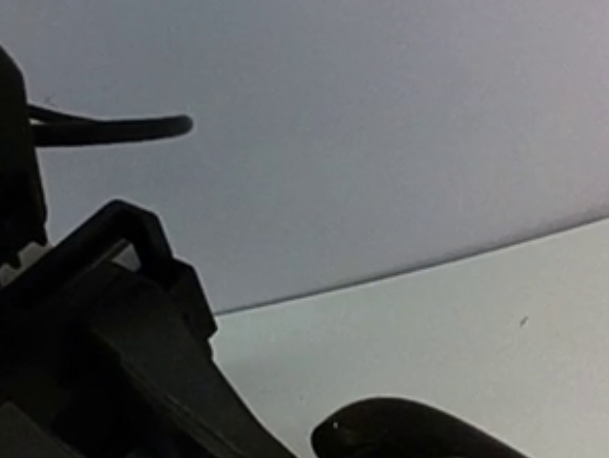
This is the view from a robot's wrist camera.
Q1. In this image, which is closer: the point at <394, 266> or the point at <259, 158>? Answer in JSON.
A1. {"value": "point at <259, 158>"}

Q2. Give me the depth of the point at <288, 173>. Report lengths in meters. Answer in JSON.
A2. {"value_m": 0.543}

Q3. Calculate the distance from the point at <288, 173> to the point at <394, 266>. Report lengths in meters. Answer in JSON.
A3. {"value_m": 0.170}

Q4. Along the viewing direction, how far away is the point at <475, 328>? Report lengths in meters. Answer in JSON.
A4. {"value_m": 0.615}

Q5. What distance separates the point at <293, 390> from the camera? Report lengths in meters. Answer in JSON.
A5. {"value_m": 0.557}

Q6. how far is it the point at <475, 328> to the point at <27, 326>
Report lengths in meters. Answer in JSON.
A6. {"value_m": 0.510}

